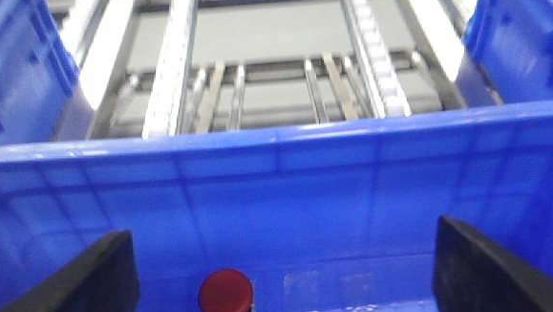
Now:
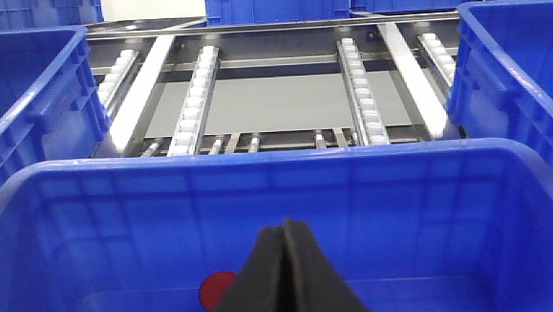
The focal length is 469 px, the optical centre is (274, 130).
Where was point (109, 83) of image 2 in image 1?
[74, 21]
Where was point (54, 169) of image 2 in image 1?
[10, 159]
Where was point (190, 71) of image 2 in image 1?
[167, 0]
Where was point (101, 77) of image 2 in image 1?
[64, 13]
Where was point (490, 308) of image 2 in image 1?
hidden
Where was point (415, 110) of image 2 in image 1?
[427, 44]
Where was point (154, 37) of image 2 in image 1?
out of view
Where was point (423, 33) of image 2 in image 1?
out of view
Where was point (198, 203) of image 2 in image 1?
[191, 190]
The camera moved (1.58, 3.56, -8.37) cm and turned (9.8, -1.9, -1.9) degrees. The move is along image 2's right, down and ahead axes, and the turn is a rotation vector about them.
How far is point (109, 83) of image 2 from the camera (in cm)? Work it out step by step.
In image 1: (74, 21)
Lens distortion: small
Corrected for the turn = (74, 21) rotated by (-9.8, 1.9, 1.9) degrees = (99, 98)
Parallax in y = 98 − 83 = 15 px
Pixels from centre = 98 − 130 = -32 px
Depth = (focal length × move down − pixels from centre × move ahead) ÷ parallax = (469 × 3.56 − (-32) × (-8.37)) ÷ 15 = (1669.64 − 267.84) ÷ 15 = 1401.8 ÷ 15 = 93.5 cm
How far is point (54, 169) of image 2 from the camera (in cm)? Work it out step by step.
In image 1: (10, 159)
Lens distortion: small
Corrected for the turn = (10, 159) rotated by (-9.8, 1.9, 1.9) degrees = (22, 231)
Parallax in y = 231 − 169 = 62 px
Pixels from centre = 231 − 130 = 101 px
Depth = (focal length × move down − pixels from centre × move ahead) ÷ parallax = (469 × 3.56 − 101 × (-8.37)) ÷ 62 = (1669.64 − (-845.37)) ÷ 62 = 2515.01 ÷ 62 = 40.6 cm
